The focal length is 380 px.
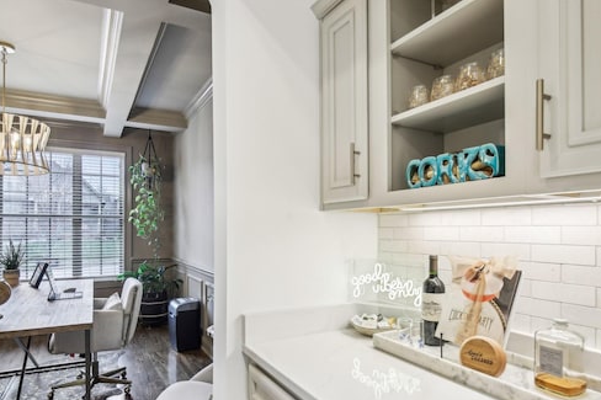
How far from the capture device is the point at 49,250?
16.5ft

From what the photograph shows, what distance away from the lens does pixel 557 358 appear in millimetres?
1055

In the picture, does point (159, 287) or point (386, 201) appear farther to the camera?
point (159, 287)

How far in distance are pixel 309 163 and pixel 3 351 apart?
4248mm

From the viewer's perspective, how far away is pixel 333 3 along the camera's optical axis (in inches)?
65.3

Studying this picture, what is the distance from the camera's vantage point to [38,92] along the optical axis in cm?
423

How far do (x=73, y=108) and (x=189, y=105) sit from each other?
4.49 ft

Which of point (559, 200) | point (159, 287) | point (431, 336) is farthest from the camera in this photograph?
point (159, 287)

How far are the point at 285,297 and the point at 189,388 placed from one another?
34.6 inches

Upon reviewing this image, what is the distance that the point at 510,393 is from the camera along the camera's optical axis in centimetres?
101

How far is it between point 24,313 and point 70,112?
9.10 ft

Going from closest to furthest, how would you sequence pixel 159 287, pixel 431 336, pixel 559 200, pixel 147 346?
pixel 559 200 → pixel 431 336 → pixel 147 346 → pixel 159 287

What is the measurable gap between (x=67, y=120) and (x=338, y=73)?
4583 millimetres

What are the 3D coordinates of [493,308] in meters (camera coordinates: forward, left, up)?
(1.21, -0.59, -0.34)

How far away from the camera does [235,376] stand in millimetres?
1494

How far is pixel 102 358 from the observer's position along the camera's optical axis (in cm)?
367

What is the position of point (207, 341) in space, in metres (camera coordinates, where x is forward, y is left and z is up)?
(3.97, 1.01, -1.53)

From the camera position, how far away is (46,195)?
16.7 feet

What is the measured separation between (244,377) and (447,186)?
1062mm

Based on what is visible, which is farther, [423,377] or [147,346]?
[147,346]

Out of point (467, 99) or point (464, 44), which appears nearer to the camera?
point (467, 99)

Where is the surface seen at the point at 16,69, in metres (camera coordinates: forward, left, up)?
(3.60, 2.76, 1.26)

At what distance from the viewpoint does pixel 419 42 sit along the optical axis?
1.39m
